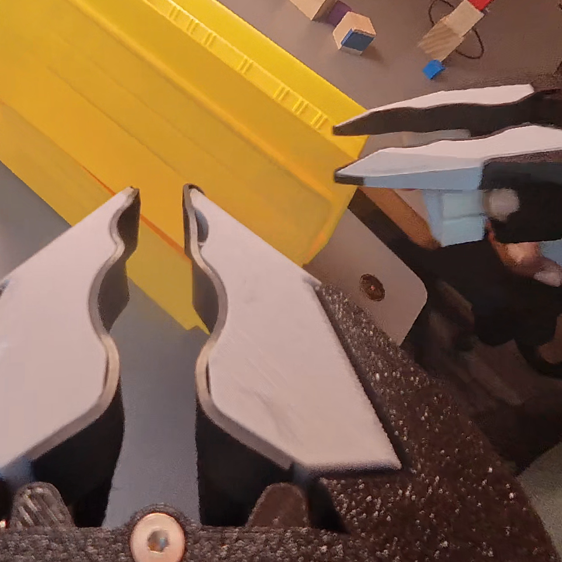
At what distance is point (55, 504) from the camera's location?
5.6cm

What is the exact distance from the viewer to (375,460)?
7.2 centimetres

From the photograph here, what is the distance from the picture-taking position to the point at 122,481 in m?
0.366

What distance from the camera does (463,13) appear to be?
0.802m

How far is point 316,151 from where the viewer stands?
0.947 feet

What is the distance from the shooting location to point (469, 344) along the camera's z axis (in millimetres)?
1787

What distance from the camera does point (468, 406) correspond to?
1.672 metres

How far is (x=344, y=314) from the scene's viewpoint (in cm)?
9.6

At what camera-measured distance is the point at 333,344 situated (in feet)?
0.291
